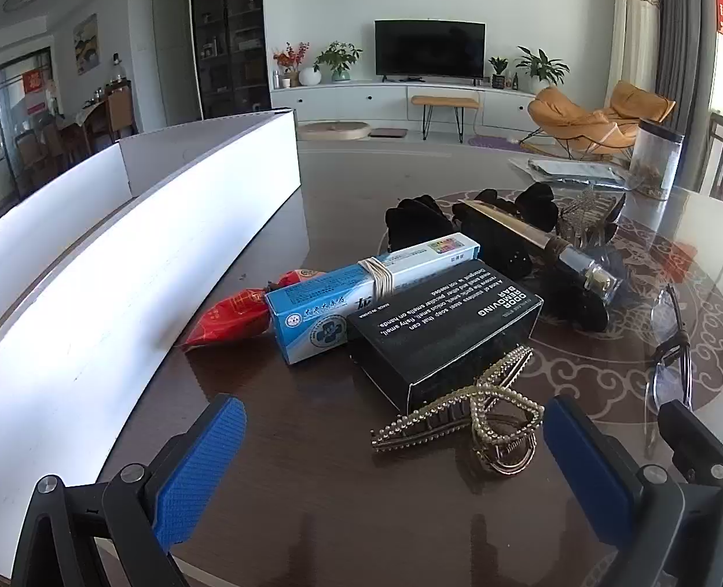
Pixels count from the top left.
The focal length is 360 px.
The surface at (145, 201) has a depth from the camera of 17.8 cm.
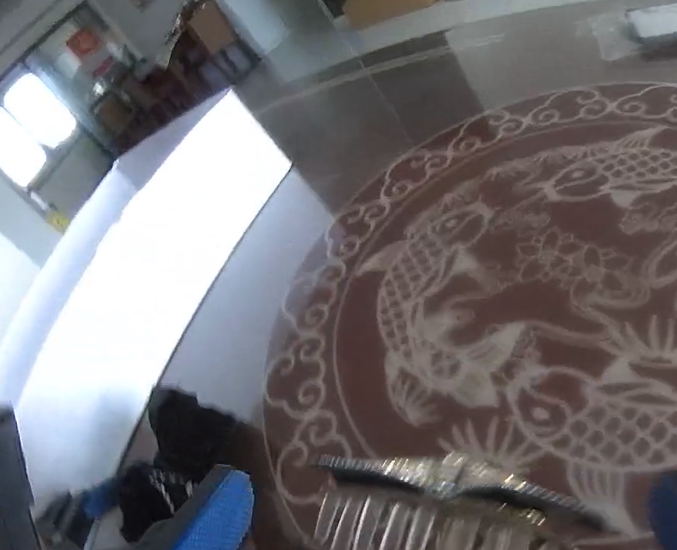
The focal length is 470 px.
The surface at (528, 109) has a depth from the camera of 29.7 cm.
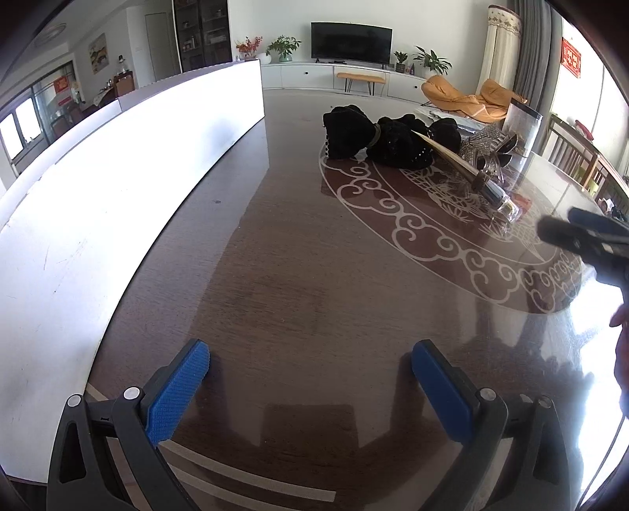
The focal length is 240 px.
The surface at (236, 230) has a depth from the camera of 16.6 cm.
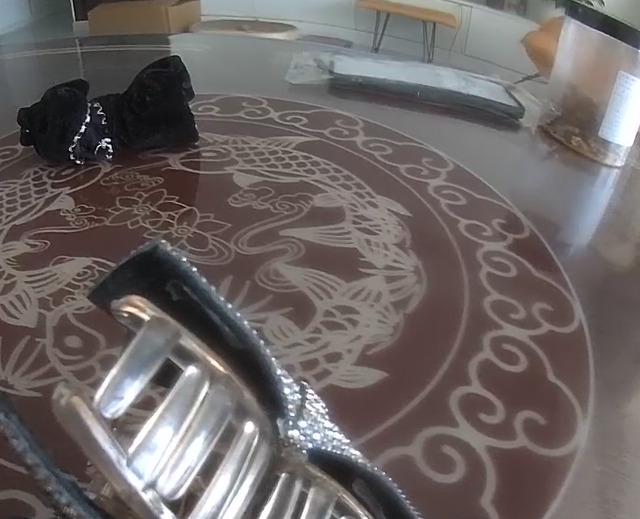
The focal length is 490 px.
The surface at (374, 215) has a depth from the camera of 22.0 cm.
